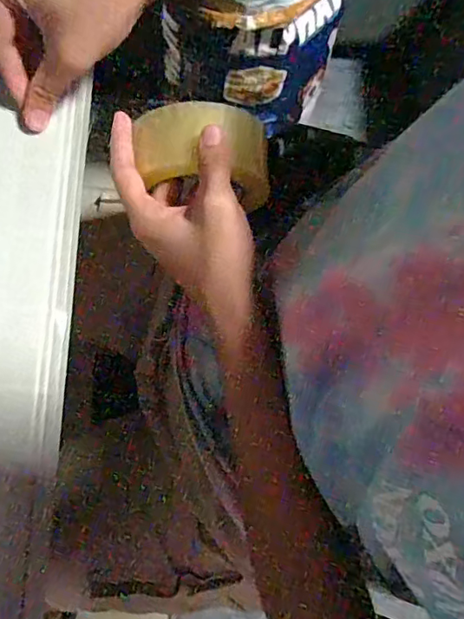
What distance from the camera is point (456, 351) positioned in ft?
0.769

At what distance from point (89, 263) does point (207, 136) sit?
0.221 metres

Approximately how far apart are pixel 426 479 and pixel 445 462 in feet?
0.042

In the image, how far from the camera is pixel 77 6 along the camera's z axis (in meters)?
0.286

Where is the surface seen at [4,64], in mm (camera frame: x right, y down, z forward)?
(-152, -163, 319)

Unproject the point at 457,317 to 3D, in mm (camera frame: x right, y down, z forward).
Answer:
(93, 3, 237)

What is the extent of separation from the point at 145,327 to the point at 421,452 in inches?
12.21

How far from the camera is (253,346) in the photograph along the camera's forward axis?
0.342 m

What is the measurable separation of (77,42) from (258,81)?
517 millimetres

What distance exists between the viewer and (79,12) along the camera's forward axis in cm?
28.8

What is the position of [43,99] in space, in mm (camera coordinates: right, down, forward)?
(-128, -142, 327)

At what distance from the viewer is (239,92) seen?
30.99 inches

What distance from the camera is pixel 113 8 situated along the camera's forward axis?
0.288m

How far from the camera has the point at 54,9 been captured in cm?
28.6

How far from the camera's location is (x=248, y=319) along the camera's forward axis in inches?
13.42

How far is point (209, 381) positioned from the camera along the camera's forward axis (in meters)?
0.459
